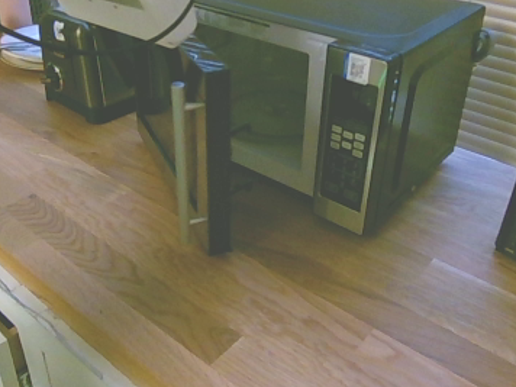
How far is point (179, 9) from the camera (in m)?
0.537
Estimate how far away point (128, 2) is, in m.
0.559
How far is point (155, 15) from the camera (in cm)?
52.9
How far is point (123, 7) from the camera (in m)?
0.569
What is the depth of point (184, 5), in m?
0.541
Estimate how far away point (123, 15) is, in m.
0.579
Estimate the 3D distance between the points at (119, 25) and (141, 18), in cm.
4.9
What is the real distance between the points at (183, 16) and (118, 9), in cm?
7.9
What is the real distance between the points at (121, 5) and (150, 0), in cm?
6.4
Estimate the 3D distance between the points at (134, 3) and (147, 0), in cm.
3.8
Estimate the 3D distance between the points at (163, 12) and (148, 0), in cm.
1.7
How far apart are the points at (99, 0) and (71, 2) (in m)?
0.062
